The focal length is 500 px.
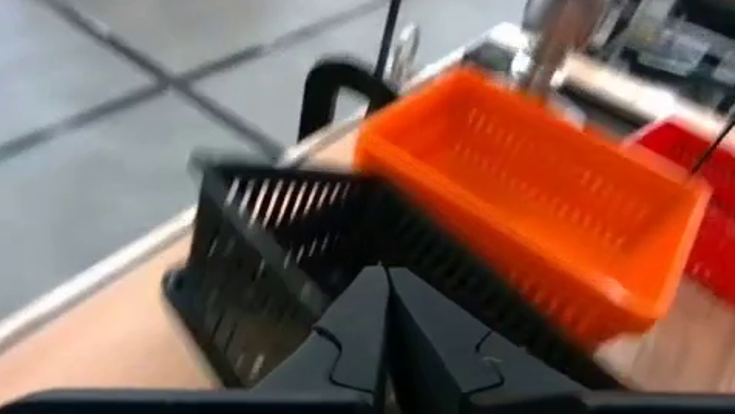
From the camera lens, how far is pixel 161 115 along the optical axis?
5.761 feet

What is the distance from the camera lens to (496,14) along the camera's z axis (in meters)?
2.71

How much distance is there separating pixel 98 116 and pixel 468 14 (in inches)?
74.49

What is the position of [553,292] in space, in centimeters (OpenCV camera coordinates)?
(7.7, 3.6, 21.0)

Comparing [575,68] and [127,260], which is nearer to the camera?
[127,260]

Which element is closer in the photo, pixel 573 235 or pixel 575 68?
pixel 573 235

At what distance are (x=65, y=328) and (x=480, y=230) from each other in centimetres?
20.3

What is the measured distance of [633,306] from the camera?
0.19 meters

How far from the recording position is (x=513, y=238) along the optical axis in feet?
0.69

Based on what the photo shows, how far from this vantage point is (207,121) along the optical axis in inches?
69.71

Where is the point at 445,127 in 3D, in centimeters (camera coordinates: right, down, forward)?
(5.0, -5.2, 32.6)

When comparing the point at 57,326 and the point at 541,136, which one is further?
the point at 541,136

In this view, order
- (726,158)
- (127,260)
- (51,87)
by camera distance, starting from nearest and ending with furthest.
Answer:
(127,260)
(726,158)
(51,87)

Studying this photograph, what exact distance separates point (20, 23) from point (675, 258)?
2.56 m

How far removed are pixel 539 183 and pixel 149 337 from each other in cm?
24.3

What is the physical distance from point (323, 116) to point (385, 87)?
76 millimetres

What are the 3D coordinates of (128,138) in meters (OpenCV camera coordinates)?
(-0.797, -0.229, 1.634)

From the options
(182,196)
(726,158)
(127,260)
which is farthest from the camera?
(182,196)

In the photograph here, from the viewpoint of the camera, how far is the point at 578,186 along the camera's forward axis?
0.999 feet

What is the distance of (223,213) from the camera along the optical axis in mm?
196

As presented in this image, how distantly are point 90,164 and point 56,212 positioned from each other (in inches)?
8.42

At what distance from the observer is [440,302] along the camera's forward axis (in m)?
0.09

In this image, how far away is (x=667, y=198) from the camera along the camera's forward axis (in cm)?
27.3
